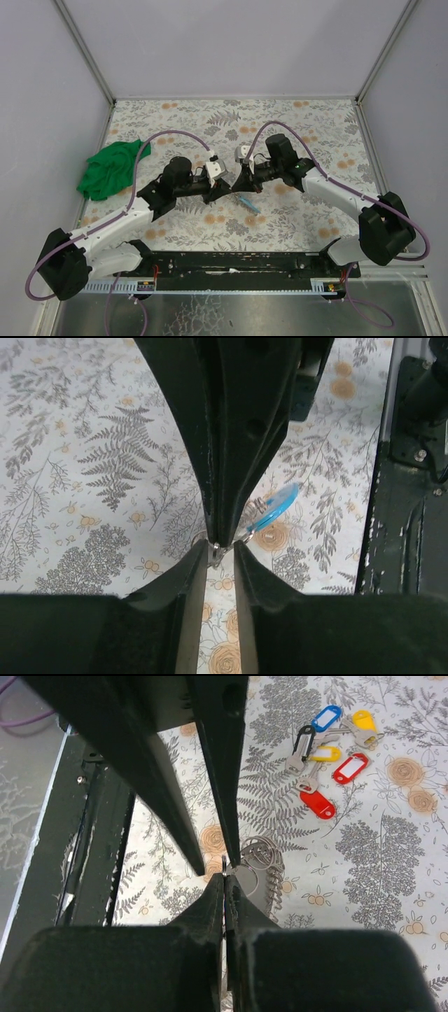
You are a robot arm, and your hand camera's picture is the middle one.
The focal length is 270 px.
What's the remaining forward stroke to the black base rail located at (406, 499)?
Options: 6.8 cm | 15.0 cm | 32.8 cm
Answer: 15.0 cm
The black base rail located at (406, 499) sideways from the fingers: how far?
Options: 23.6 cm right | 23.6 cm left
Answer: 23.6 cm right
